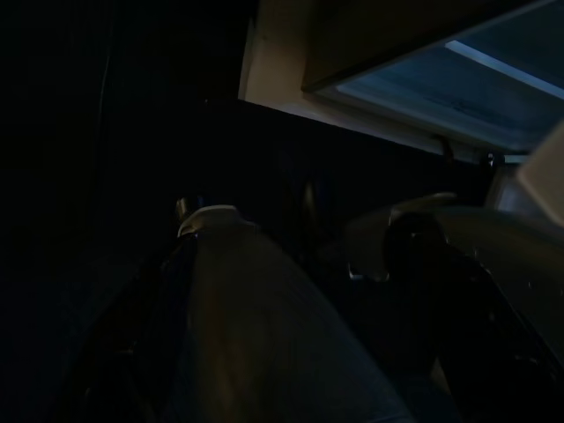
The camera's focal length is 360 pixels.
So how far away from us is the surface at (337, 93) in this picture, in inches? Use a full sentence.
The distance from the camera to the surface at (337, 93) is 25.9 in.
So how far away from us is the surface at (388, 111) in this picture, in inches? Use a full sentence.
The distance from the camera to the surface at (388, 111) is 27.6 in.
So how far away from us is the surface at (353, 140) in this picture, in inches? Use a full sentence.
The distance from the camera to the surface at (353, 140) is 28.6 in.
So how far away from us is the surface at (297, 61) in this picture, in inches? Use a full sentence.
The distance from the camera to the surface at (297, 61) is 26.2 in.
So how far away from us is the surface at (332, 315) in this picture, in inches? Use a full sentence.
The distance from the camera to the surface at (332, 315) is 5.4 in.
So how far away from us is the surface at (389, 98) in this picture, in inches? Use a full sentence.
The distance from the camera to the surface at (389, 98) is 25.7 in.
